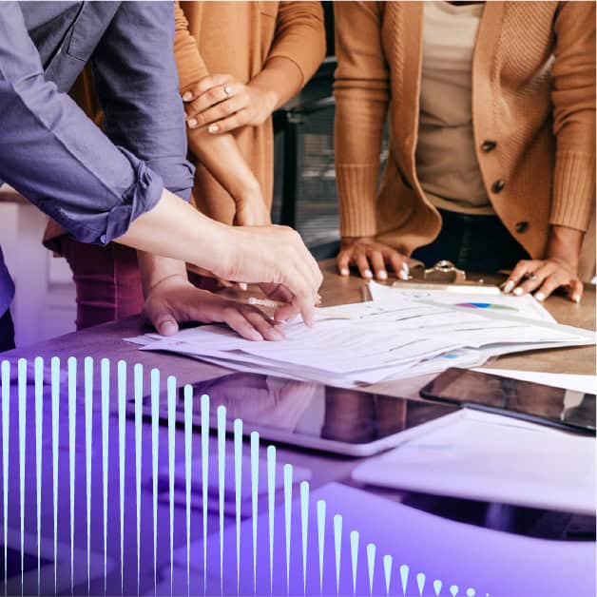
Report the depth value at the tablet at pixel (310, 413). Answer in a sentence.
The depth of the tablet at pixel (310, 413) is 949 millimeters.
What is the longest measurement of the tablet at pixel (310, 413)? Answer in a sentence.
Based on the photo, the length of the tablet at pixel (310, 413) is estimated at 240 millimeters.
